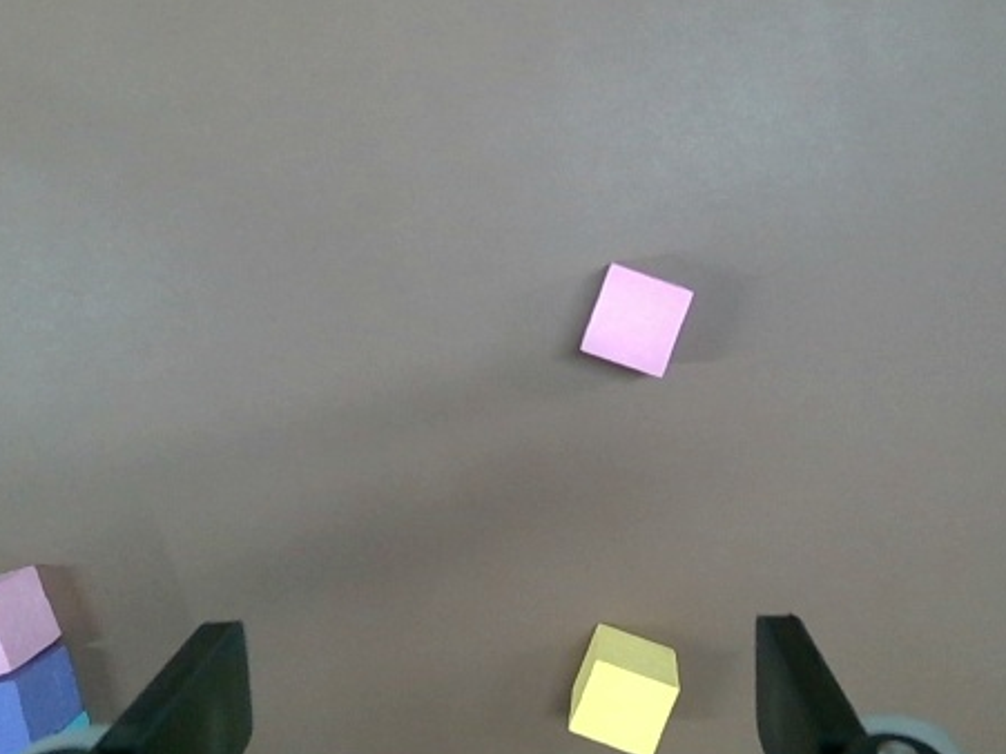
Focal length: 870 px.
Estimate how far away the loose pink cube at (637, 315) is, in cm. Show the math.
True size ≈ 6.5 cm
Opposite edges: (619, 366), (653, 276)
Size in the image = √((653 − 619)² + (366 − 276)²) = 96 px
Depth = focal length × true size / size in the image = 870 × 6.5 / 96 = 58.9 cm
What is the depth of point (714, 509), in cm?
65.3
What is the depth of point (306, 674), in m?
0.69
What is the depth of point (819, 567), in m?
0.65
